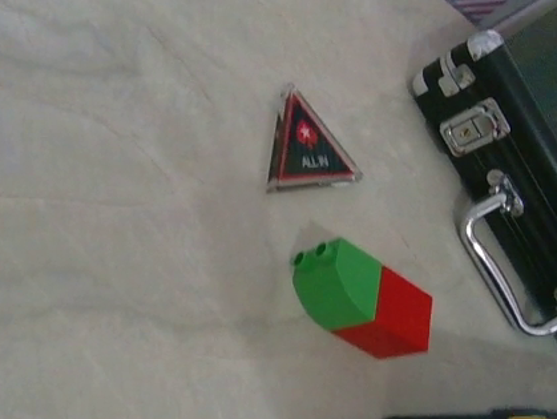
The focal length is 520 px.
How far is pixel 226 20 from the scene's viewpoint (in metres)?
0.300

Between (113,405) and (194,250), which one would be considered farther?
(194,250)

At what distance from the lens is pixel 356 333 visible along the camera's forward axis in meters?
0.260

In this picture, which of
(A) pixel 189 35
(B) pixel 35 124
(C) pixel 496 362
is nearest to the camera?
(B) pixel 35 124

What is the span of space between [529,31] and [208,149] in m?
0.254

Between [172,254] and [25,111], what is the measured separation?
84mm

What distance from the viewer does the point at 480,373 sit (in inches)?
13.16

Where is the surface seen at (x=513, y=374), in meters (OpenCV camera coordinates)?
(0.157, 0.111, 0.356)

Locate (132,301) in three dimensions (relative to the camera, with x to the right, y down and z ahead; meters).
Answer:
(-0.060, 0.037, 0.207)

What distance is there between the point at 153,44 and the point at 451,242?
0.230 meters

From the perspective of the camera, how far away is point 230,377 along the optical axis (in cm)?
22.3

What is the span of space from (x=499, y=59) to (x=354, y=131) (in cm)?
10.1

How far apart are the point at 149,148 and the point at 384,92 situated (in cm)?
19.6

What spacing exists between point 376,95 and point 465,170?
0.084m

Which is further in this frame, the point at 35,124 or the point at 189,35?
the point at 189,35

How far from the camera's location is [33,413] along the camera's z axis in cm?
17.0

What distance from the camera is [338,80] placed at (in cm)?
34.6

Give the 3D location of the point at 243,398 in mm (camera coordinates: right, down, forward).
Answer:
(-15, 83, 223)

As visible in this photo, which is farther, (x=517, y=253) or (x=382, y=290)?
(x=517, y=253)

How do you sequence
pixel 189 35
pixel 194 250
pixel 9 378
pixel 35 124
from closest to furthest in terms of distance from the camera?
pixel 9 378, pixel 35 124, pixel 194 250, pixel 189 35

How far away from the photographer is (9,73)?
0.209 metres

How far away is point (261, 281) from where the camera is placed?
9.90 inches

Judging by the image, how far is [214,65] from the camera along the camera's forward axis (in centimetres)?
28.2
